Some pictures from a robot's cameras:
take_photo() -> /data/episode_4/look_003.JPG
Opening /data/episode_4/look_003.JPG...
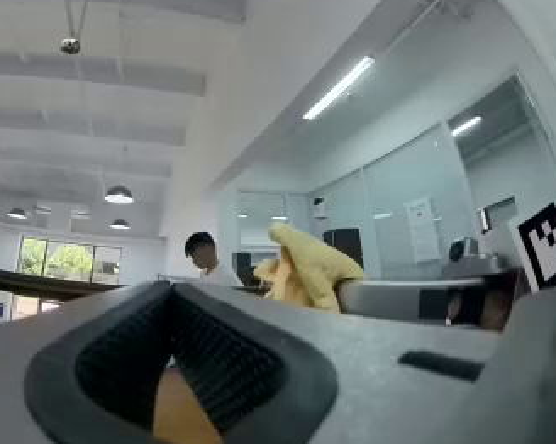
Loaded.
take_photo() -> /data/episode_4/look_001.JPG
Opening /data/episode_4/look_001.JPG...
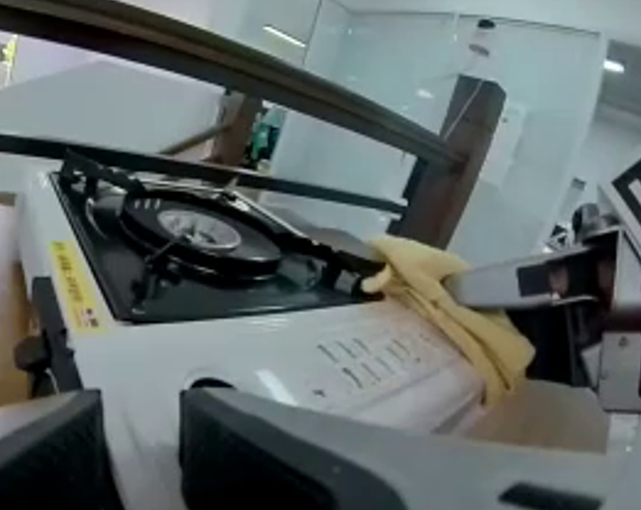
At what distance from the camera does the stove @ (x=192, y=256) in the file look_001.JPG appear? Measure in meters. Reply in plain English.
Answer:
The range from the camera to the stove @ (x=192, y=256) in the file look_001.JPG is 0.22m.
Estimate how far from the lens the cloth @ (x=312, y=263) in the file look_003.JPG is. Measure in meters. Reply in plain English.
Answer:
The distance from the camera to the cloth @ (x=312, y=263) in the file look_003.JPG comes out to 0.20m.
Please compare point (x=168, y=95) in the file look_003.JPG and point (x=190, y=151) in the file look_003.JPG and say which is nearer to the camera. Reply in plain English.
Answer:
Of point (x=168, y=95) in the file look_003.JPG and point (x=190, y=151) in the file look_003.JPG, nearest the camera position is point (x=168, y=95) in the file look_003.JPG.
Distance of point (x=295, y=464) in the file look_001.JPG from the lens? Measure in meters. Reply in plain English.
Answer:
Along the camera's viewing axis, point (x=295, y=464) in the file look_001.JPG is 0.07m out.
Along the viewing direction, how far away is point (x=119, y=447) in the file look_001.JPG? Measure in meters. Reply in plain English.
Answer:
Point (x=119, y=447) in the file look_001.JPG is at a depth of 0.09m.
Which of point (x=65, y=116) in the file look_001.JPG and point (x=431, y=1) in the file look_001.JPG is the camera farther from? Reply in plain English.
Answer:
Ranking point (x=65, y=116) in the file look_001.JPG and point (x=431, y=1) in the file look_001.JPG by depth, the farther comes out as point (x=431, y=1) in the file look_001.JPG.
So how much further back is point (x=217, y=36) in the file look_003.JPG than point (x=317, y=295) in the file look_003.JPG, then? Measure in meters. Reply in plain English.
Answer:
The extra depth of point (x=217, y=36) in the file look_003.JPG over point (x=317, y=295) in the file look_003.JPG is 2.44m.
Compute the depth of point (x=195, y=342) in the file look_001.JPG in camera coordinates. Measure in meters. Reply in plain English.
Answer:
From where the picture was taken, point (x=195, y=342) in the file look_001.JPG is about 0.15m away.
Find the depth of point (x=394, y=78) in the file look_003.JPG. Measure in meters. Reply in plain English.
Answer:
Point (x=394, y=78) in the file look_003.JPG lies at roughly 2.89m from the camera.
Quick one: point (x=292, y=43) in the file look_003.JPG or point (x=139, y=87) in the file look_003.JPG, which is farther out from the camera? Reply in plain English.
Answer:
Of point (x=139, y=87) in the file look_003.JPG and point (x=292, y=43) in the file look_003.JPG, the one farther from the camera is point (x=139, y=87) in the file look_003.JPG.
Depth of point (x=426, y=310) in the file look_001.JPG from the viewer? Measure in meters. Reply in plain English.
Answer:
Point (x=426, y=310) in the file look_001.JPG is at a depth of 0.29m.
